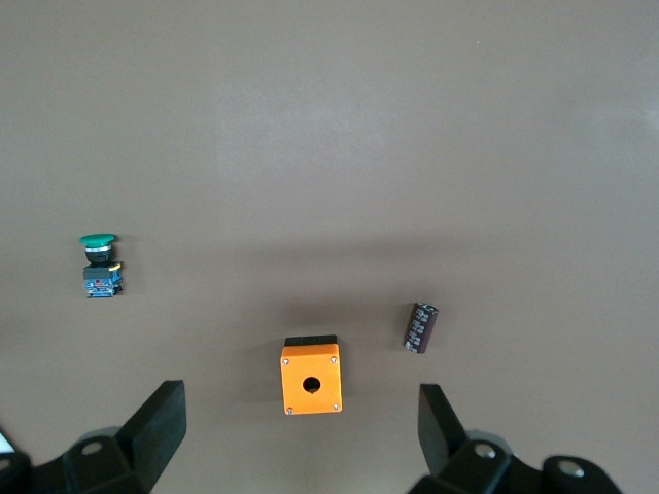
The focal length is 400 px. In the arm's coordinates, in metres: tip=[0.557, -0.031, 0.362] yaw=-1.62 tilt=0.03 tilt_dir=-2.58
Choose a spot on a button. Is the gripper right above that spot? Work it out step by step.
Button: at (100, 266)
Going straight down, the gripper lands at: (316, 255)
Gap right in the image ~ -0.271 m
Gap up in the image ~ -0.004 m
Image right, in the arm's axes = (cos(yaw), sin(yaw)) = (cos(-1.62), sin(-1.62)) = (-0.049, -0.999)
Image up, in the arm's axes = (-sin(yaw), cos(yaw)) = (0.999, -0.049)
Move = gap right * image right + gap up * image up = -0.271 * (-0.049, -0.999) + (-0.004) * (0.999, -0.049) = (0.009, 0.271) m
Goal = tip + move = (0.557, -0.031) + (0.009, 0.271) = (0.566, 0.240) m
Distance to move = sqrt(0.009**2 + 0.271**2) = 0.271 m
Lined up (within 0.02 m)? 0.271 >= 0.02, so no
